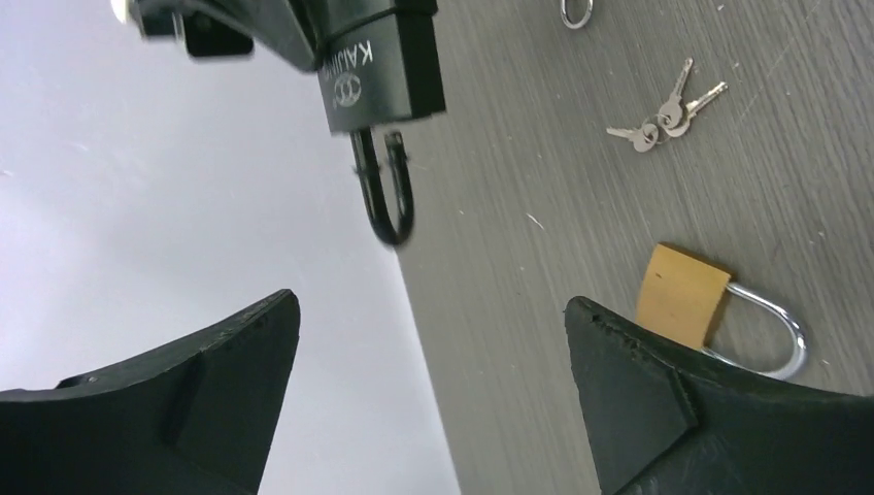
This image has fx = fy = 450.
Prompt: left/right distance from the fingertips to the brass padlock at column 685, row 299
(Unit: cm) Roughly is fine.
Response: 17 to the right

Prompt: How long is a straight line from the fingertips to the black padlock at column 380, row 62 in cm? Roughly is fine. Number only.
Response: 8

Prompt: How far ahead along the tool axis is the brass padlock at column 685, row 299 from the TCP in cm? Roughly is fine. Number only.
Response: 8

